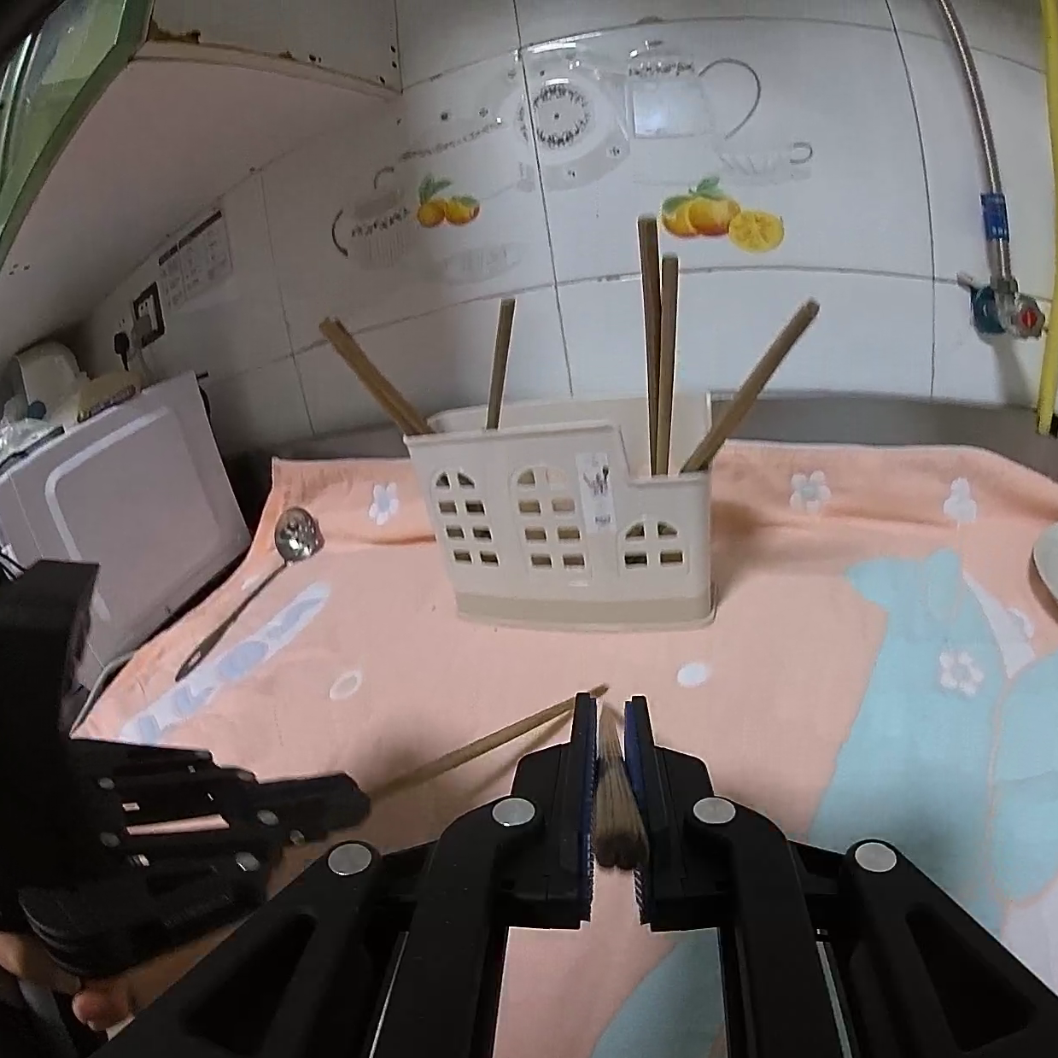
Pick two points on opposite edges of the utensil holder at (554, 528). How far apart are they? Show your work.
Actual size ≈ 15.6 cm
Opposite edges: (555, 401), (563, 629)
Size in the image = √((563 - 555)² + (629 - 401)²) = 228 px
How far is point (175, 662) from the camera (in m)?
0.377
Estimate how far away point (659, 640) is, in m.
0.338
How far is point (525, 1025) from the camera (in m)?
0.145
